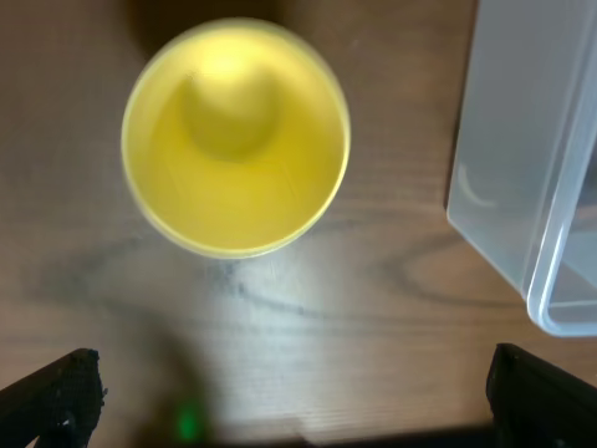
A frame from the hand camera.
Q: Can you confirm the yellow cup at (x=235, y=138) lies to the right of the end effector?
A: no
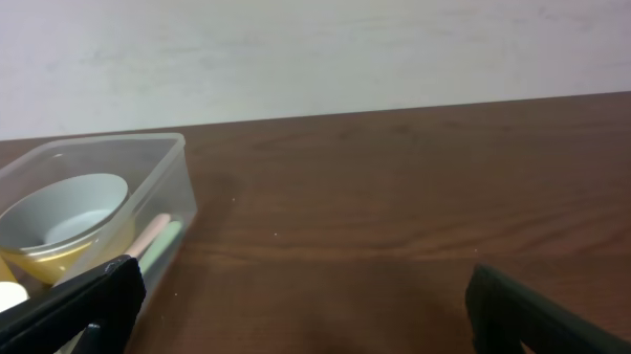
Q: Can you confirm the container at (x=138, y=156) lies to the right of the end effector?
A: no
